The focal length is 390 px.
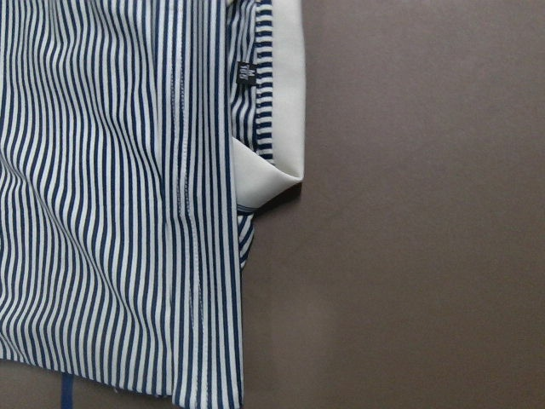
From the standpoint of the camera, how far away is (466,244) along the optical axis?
0.229 metres

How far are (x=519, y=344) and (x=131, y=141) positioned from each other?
0.271m

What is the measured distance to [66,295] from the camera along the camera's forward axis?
278 millimetres

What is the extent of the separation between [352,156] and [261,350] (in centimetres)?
13.5

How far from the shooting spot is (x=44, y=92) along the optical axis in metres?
0.297

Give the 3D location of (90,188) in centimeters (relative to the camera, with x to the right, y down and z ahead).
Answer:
(-13.0, -1.0, 27.9)

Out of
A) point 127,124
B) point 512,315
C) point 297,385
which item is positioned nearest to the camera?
point 512,315

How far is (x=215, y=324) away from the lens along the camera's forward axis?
0.813 ft

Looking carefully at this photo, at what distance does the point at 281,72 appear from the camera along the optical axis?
253 millimetres

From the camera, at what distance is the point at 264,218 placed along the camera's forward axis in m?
0.257

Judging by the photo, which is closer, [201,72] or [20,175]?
[201,72]

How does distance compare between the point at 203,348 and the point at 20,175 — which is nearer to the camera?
the point at 203,348

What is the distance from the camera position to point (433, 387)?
22.7cm

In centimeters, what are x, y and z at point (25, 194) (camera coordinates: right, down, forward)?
(-18.4, -0.6, 29.2)

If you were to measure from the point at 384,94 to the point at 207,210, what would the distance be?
0.133m

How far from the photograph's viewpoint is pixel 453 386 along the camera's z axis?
225mm

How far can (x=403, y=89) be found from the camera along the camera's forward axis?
242mm

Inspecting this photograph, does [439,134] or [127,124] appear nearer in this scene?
[439,134]

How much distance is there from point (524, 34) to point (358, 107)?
0.103 meters

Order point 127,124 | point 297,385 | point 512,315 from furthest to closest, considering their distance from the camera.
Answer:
point 127,124 > point 297,385 > point 512,315

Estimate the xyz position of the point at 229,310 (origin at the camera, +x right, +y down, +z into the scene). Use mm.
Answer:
(-27, 67, 244)

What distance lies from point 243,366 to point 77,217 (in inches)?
6.01

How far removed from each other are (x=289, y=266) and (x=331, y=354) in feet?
0.194
